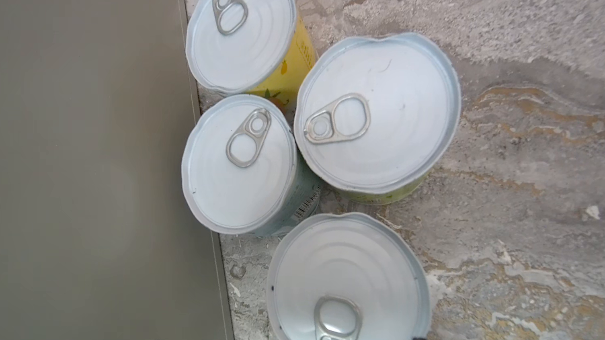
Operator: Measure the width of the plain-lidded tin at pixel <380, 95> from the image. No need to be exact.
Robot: 7 centimeters
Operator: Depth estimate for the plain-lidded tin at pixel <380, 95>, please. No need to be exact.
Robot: 13 centimeters
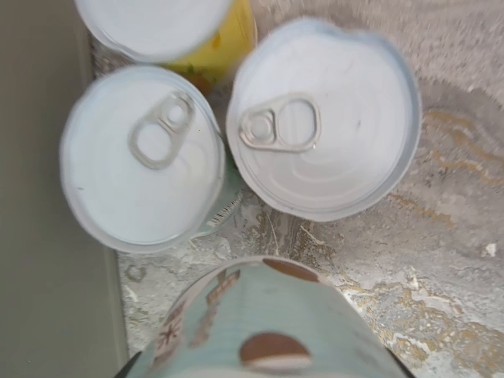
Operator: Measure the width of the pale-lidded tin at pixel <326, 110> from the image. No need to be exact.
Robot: 7 centimeters
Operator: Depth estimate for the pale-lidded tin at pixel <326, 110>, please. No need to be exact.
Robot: 11 centimeters
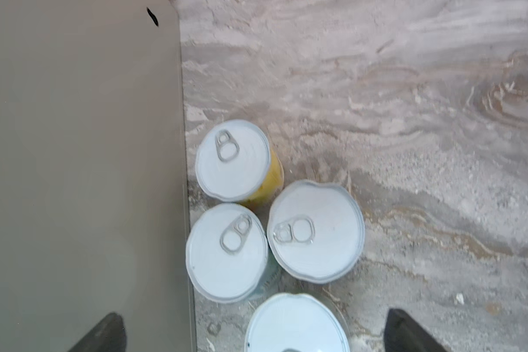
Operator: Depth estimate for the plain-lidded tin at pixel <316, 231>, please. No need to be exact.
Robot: 23 centimeters
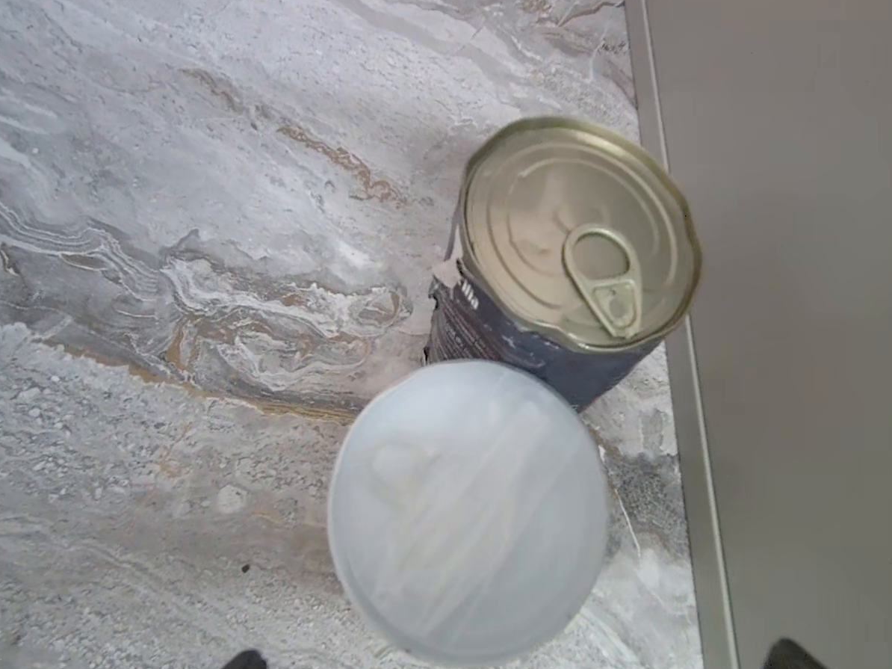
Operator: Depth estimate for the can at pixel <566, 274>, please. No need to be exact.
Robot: 14 centimeters
